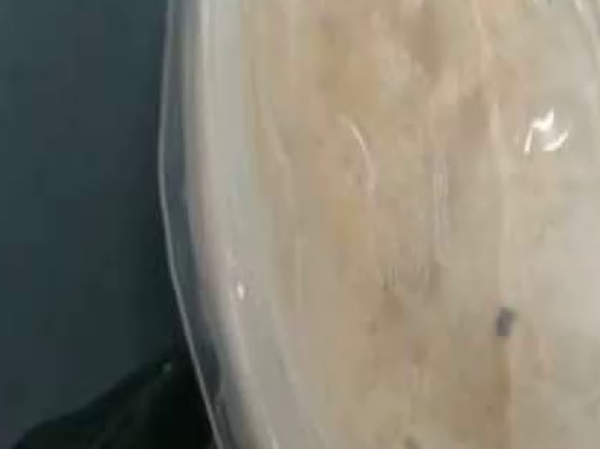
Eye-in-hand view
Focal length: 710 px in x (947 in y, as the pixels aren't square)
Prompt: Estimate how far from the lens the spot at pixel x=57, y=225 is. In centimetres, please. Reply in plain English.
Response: Depth: 15.8 centimeters.

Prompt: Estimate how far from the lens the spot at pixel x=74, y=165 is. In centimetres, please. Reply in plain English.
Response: Depth: 16.5 centimeters.

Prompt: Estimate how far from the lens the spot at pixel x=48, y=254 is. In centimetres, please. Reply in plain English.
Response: Depth: 15.5 centimeters.

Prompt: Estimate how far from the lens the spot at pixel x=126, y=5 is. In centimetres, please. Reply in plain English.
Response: Depth: 18.7 centimeters.

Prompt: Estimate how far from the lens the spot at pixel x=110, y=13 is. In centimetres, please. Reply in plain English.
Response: Depth: 18.4 centimeters.

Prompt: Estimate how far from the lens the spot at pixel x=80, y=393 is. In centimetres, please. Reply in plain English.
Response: Depth: 15.0 centimeters.

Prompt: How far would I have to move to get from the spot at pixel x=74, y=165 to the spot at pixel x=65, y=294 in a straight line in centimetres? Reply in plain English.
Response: ~2.3 centimeters

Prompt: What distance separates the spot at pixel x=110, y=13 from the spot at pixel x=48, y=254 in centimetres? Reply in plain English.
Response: Looks like 5.1 centimeters.

